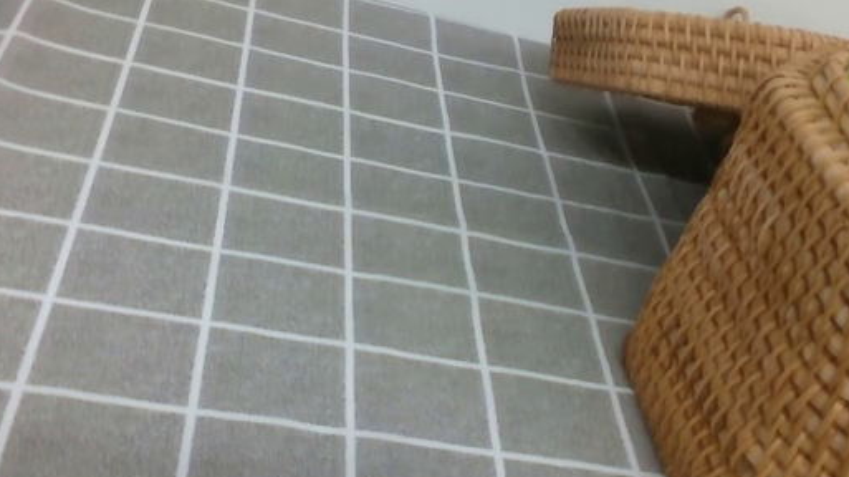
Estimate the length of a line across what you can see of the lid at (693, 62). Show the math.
True span ≈ 4.6 cm
Opposite edges: (687, 104), (701, 16)
Span in the image = sqrt((701 - 687)^2 + (104 - 16)^2) = 89 px
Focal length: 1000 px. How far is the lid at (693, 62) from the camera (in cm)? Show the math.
Distance from the camera = focal length * true span / span in the image = 1000 * 4.6 / 89 = 51.7 cm
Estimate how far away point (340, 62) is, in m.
0.633
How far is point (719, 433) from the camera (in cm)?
39.3
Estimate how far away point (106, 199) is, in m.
0.459
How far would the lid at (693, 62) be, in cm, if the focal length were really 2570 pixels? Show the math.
Distance from the camera = focal length * true span / span in the image = 2570 * 4.6 / 89 = 132.8 cm
